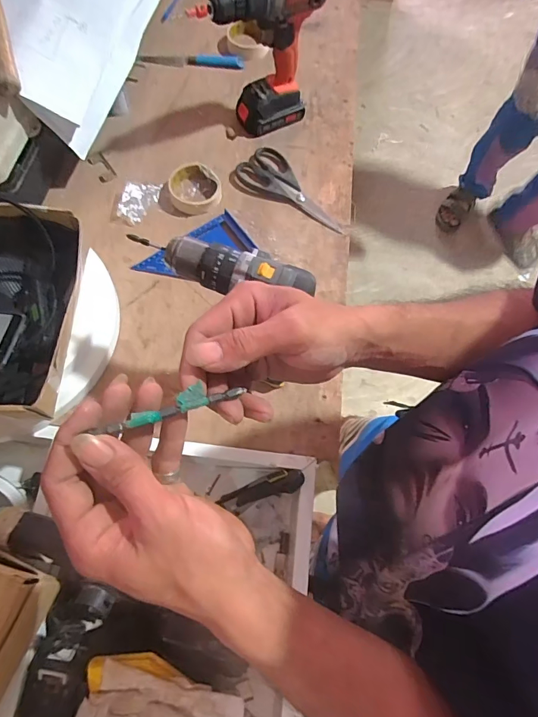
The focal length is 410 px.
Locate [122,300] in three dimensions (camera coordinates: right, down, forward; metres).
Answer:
(-0.227, -0.084, 0.621)

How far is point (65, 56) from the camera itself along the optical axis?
591 millimetres

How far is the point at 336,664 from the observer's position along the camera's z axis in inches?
9.49

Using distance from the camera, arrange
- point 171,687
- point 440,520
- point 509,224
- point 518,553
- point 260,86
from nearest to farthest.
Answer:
point 518,553 → point 440,520 → point 171,687 → point 260,86 → point 509,224

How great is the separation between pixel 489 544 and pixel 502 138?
1.587 metres

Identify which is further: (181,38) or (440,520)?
(181,38)

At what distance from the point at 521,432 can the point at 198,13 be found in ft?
2.143

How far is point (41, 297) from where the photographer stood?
1.686 ft

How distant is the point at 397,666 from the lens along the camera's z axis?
270 millimetres

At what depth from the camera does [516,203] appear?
1532mm

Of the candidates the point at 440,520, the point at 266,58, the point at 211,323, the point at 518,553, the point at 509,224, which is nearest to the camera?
the point at 518,553

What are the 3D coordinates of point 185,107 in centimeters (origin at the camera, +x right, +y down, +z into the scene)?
(-16.3, -47.7, 79.9)

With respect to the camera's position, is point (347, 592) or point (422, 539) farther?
point (347, 592)

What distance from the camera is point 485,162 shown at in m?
1.540

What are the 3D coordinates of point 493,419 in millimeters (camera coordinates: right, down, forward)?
(159, 46, 296)

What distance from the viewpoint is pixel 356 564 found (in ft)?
1.452

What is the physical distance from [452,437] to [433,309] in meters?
0.108

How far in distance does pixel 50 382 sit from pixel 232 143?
1.774 feet

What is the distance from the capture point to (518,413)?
0.907 ft

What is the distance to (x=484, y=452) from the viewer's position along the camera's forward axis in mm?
287

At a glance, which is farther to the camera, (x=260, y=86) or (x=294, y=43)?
(x=260, y=86)

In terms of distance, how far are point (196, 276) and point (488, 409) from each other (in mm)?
298

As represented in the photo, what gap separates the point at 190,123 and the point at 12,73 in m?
0.320
